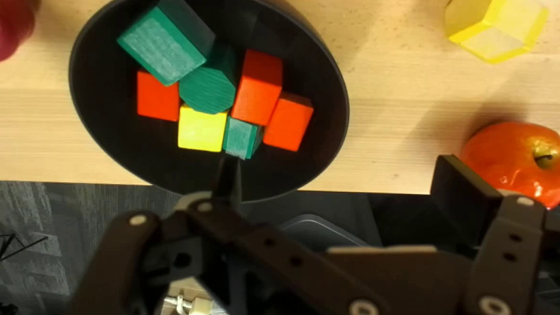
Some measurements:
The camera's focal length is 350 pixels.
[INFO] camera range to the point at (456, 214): 0.14 m.
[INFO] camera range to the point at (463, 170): 0.14 m.
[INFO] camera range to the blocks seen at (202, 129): 0.26 m.
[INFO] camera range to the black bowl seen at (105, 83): 0.23 m.
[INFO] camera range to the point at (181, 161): 0.28 m.
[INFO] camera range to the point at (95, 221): 2.12 m.
